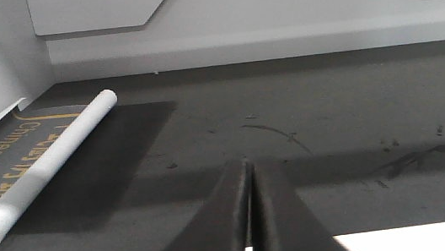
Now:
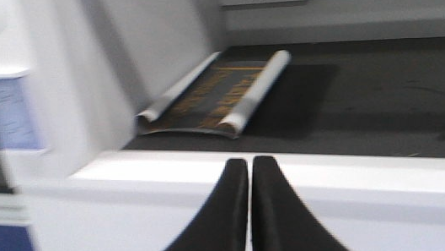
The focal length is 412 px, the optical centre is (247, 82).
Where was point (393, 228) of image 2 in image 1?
out of view
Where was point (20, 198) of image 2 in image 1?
out of view
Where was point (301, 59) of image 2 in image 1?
[134, 97]
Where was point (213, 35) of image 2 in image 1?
[25, 75]
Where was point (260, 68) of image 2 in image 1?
[76, 117]
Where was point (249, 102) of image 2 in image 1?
[30, 179]
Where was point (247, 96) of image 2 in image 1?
[33, 169]
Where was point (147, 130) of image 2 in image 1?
out of view
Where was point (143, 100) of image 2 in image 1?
out of view
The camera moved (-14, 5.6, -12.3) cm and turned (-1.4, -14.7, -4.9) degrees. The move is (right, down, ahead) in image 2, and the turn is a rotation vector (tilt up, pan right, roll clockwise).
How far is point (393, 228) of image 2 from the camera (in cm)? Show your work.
Same point in image 1: out of view, so can't triangulate
Depth by eye ≈ 47.7 cm
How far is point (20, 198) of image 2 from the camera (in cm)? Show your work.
Same point in image 1: out of view, so can't triangulate
Depth by eye ≈ 58.4 cm
